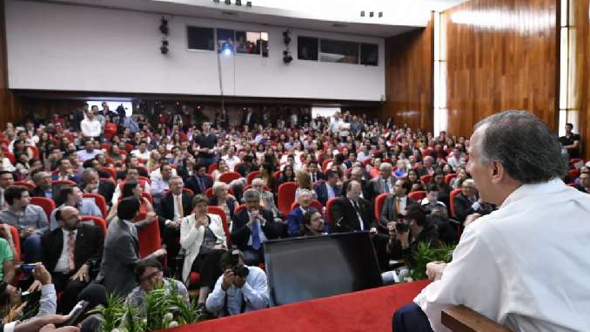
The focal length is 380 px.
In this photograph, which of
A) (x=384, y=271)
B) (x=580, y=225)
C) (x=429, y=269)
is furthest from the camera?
(x=384, y=271)

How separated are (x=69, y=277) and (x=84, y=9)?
26.4 ft

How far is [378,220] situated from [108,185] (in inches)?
114

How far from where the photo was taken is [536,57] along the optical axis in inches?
284

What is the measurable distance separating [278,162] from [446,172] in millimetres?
2512

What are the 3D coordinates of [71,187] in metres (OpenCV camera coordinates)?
(-1.87, 0.18, 3.11)

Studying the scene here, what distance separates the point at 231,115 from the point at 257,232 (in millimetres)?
7809

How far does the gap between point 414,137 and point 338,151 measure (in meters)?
2.79

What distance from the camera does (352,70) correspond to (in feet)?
36.6

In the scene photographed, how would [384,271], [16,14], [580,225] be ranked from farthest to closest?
[16,14] > [384,271] > [580,225]

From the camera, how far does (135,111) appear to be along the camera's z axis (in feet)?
30.7

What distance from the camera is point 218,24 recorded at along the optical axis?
9.53 meters

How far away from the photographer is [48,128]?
7275 mm

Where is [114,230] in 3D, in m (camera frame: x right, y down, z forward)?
(-1.11, 0.39, 2.29)

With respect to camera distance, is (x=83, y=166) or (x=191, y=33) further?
(x=191, y=33)

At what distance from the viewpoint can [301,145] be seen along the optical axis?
805cm

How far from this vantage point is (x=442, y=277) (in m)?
0.80

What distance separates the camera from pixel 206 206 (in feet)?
9.48

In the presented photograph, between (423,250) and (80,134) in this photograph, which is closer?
(423,250)

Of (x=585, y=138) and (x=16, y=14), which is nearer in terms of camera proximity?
(x=585, y=138)

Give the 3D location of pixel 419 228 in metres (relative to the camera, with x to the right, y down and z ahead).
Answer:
(0.95, 0.48, 2.91)

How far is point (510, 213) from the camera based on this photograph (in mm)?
736

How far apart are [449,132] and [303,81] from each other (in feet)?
13.5
